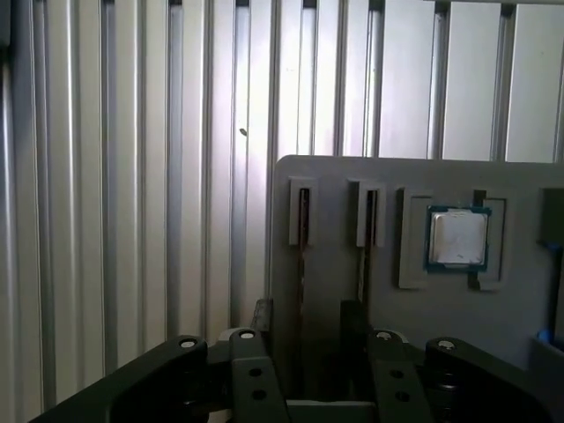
In a horizontally flipped, selfie-style version of this photo, is the grey parts tray seen at column 494, row 308 on the right or left?
1. right
2. left
=> 2. left
Which side should I shove the grey parts tray seen at column 494, row 308 from, right or left, so it slides out of the frame across the closer side edge?
1. right
2. left
=> 2. left
Which border of the frame, left or right, lies nearest the square silver processor chip seen at column 459, row 231?
1. left
2. right
=> 2. right
